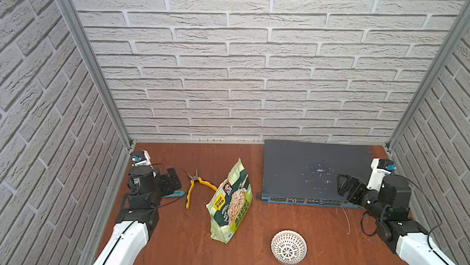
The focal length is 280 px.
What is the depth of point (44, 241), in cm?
76.0
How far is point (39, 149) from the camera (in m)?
0.73
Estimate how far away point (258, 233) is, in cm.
96.5
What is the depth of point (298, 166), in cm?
110.4
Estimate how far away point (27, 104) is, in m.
0.69
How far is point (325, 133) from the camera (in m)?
1.24
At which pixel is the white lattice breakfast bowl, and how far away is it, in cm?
(288, 247), 91.5 cm
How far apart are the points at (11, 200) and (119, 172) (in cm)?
53.8
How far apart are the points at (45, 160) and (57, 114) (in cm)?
14.2
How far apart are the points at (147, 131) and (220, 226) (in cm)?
62.1
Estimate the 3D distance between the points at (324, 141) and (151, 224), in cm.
89.5
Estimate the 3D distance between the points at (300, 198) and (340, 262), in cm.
25.2
